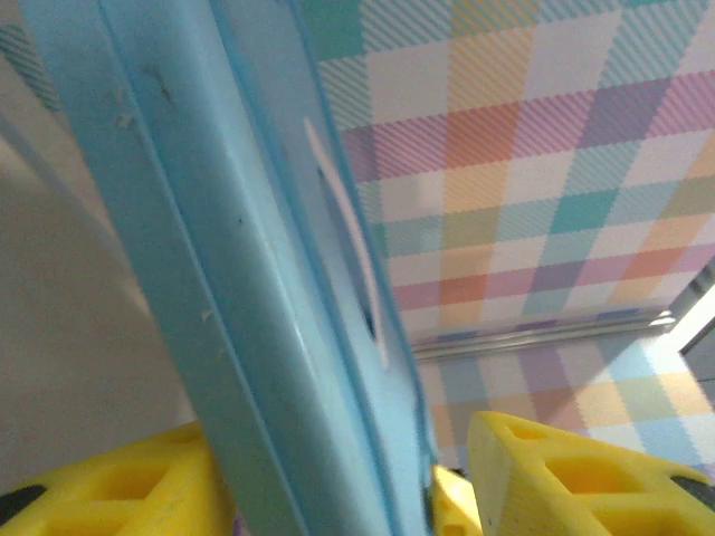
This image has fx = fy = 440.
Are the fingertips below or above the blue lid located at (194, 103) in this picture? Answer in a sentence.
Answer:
In the picture, the fingertips are below the blue lid located at (194, 103).
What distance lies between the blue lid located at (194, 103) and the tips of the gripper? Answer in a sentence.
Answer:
The blue lid located at (194, 103) is located 0.070 meters from the end effector's fingertips.
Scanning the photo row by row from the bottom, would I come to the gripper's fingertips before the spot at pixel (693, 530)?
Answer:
No.
